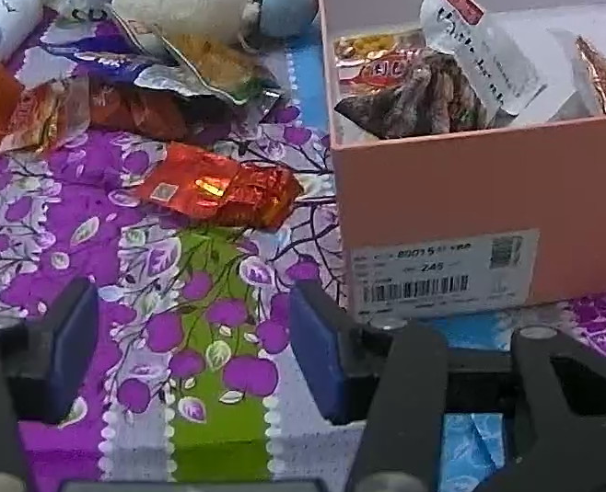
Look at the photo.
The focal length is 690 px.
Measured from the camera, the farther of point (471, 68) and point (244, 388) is point (471, 68).
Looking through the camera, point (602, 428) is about 70 mm away.
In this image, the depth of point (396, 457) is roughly 69 mm.
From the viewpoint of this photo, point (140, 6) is 528 mm away.
